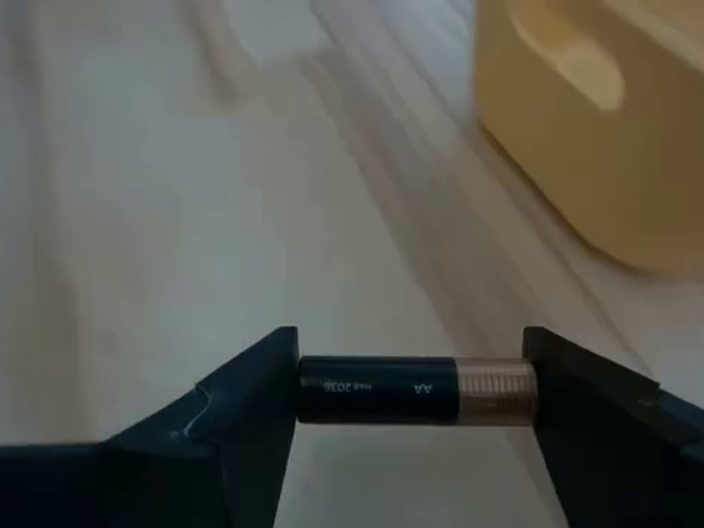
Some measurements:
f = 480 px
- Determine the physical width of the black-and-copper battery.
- 1.2 cm.
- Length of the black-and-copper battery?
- 4.5 cm.
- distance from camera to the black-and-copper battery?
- 9.0 cm.
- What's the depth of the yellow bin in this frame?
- 10.9 cm.
